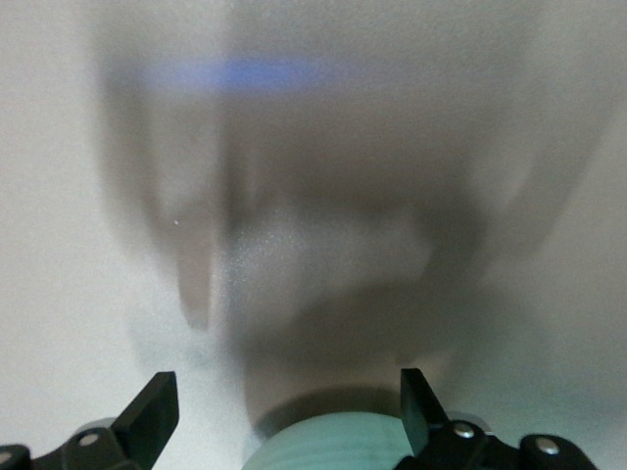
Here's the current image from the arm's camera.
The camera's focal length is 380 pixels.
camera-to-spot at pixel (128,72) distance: 106 millimeters.
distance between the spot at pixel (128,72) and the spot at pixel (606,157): 148 millimeters.
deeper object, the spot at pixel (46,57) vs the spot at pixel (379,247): The spot at pixel (379,247).
